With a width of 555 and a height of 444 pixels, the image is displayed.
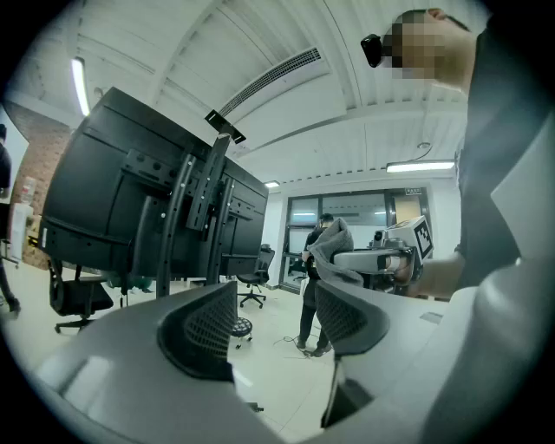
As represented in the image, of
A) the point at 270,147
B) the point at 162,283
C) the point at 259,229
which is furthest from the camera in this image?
the point at 270,147

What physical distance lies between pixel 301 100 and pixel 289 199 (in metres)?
3.025

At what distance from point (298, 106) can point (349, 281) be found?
162.5cm

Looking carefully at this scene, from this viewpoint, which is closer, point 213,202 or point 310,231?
point 213,202

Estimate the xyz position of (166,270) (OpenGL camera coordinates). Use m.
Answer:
(-0.376, -0.172, -0.352)

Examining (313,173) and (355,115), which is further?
(313,173)

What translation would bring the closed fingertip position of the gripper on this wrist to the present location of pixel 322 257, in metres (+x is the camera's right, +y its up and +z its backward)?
(0.055, 0.000, -0.062)

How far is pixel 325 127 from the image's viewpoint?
1467 mm

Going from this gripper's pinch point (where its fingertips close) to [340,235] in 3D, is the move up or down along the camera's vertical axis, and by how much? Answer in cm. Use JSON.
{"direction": "up", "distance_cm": 3.1}

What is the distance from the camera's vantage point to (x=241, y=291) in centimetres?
272.4

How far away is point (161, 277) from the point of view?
33.8 centimetres

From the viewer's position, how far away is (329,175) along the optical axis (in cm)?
303.8

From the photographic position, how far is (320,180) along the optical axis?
125.12 inches

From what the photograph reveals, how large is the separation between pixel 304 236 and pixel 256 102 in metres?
3.139

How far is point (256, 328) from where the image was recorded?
60.56 inches

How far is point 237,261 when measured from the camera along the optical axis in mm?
754

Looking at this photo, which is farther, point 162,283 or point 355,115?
point 355,115

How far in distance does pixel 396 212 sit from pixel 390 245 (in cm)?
336.1

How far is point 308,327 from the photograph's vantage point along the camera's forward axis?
1231mm

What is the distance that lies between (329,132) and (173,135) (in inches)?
81.55

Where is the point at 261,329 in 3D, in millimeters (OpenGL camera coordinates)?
(-215, -1554, -1535)

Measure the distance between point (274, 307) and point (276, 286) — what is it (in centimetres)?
111.0

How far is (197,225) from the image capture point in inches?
19.83

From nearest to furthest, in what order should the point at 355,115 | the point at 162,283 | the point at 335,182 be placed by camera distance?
the point at 162,283
the point at 355,115
the point at 335,182

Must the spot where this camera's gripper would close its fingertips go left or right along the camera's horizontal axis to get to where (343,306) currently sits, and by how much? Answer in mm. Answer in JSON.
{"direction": "right", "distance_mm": 28}

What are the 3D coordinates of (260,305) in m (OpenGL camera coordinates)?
(-0.301, -1.615, -2.190)

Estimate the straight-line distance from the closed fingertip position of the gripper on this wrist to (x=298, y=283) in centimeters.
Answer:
371.3
